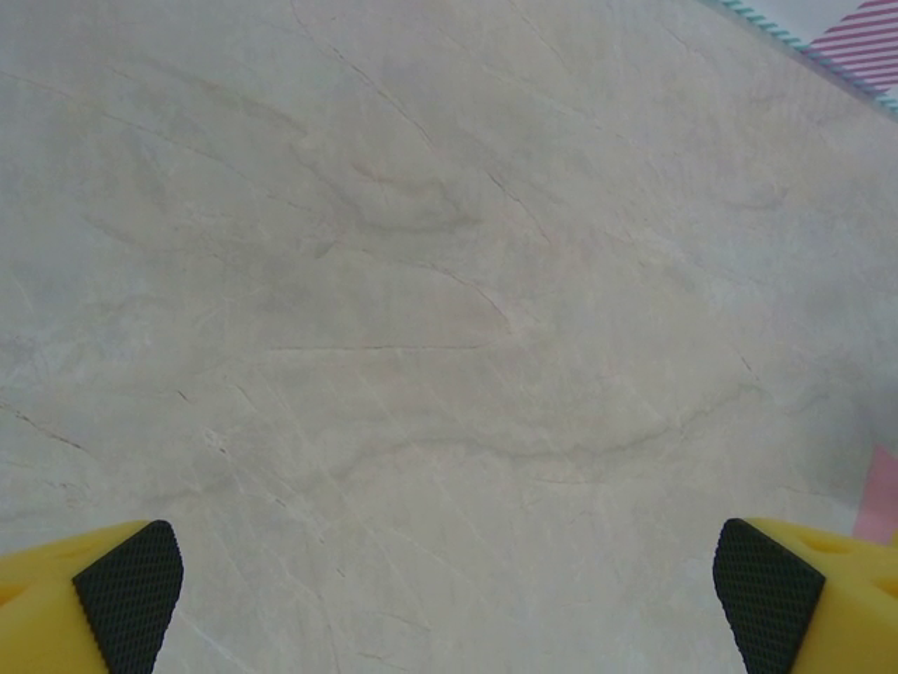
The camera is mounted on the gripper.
how far sideways is the sheet at (884, 494) from the tool tip
[inches] Number only. Count right as positive.
+11.2
How far forward along the gripper's pointing direction does the sheet at (884, 494) sit relative to the gripper's fingertips in inches? Number only.
8.0
